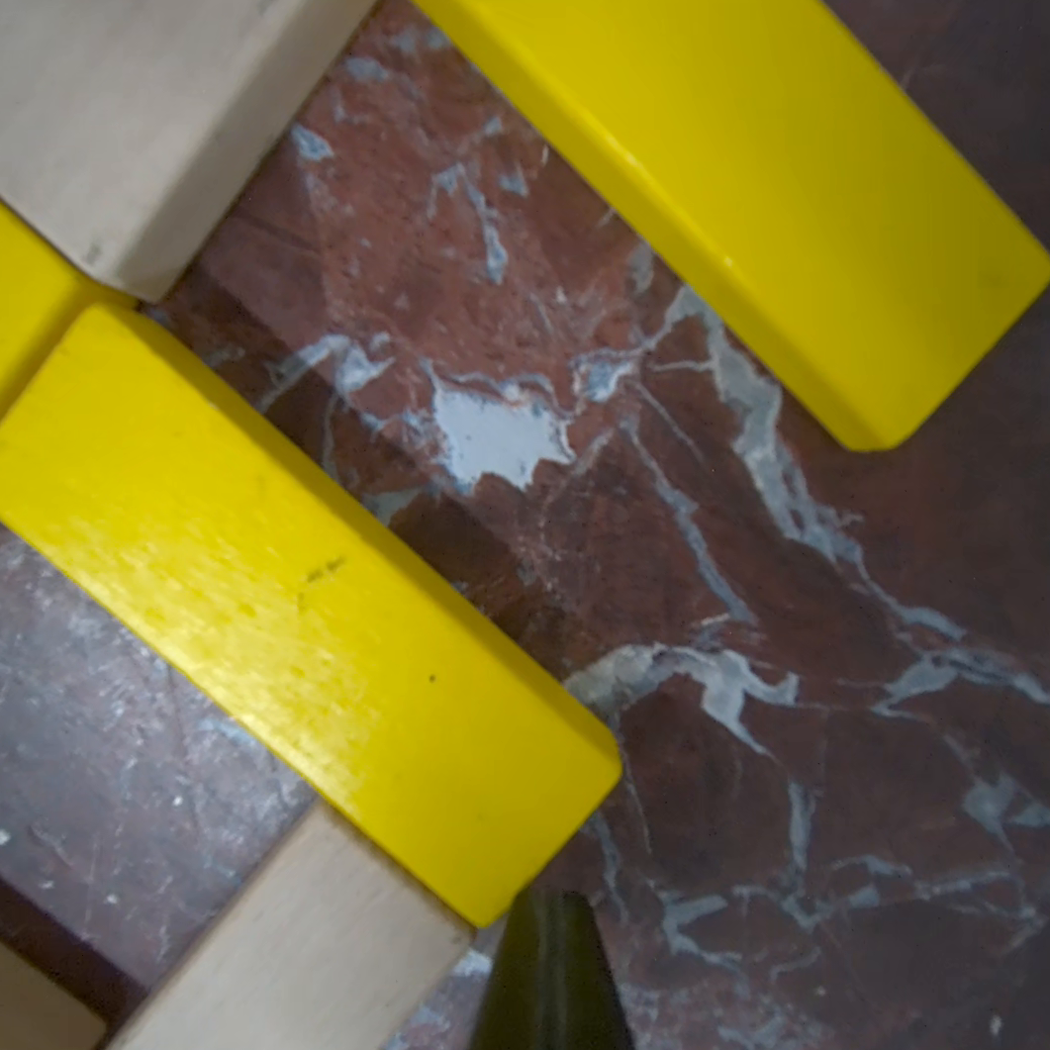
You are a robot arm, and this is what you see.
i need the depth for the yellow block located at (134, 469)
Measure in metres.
about 0.087 metres
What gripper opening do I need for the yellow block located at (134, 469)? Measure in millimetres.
about 31 millimetres
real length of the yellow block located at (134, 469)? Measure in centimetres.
about 9.0 centimetres
